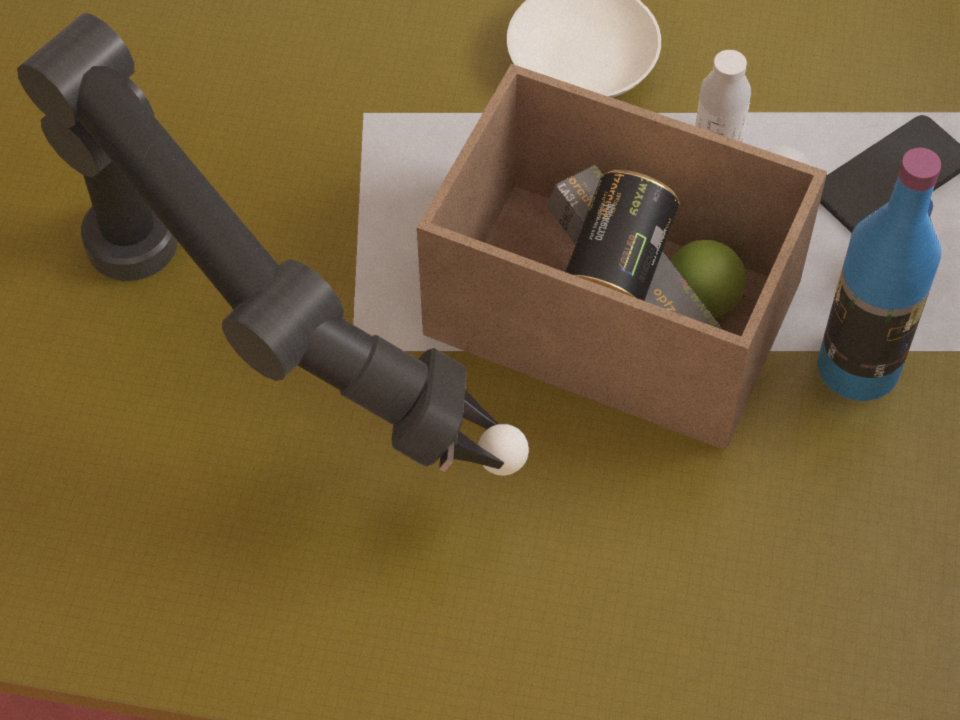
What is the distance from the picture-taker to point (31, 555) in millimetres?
1637

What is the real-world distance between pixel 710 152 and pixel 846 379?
0.237 m

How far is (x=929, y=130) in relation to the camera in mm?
1868

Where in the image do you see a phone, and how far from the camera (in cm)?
(881,168), 184.3 cm

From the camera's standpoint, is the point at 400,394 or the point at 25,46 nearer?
the point at 400,394

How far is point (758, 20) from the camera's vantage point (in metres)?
1.957

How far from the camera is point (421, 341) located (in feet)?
5.743

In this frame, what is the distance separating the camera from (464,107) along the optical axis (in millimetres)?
1898

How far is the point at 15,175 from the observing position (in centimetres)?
185.6

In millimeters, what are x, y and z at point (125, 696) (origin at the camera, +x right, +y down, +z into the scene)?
(-294, 279, 1567)

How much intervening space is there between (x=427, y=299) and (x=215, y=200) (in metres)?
0.246

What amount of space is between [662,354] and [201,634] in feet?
1.499

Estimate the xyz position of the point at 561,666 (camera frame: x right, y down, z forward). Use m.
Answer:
(0.068, 0.256, 1.579)

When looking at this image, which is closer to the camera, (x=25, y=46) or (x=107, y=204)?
(x=107, y=204)

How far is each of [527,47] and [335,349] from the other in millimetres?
543

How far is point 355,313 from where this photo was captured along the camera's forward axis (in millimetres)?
1767

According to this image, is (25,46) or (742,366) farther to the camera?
(25,46)

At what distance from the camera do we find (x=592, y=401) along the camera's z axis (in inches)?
67.53
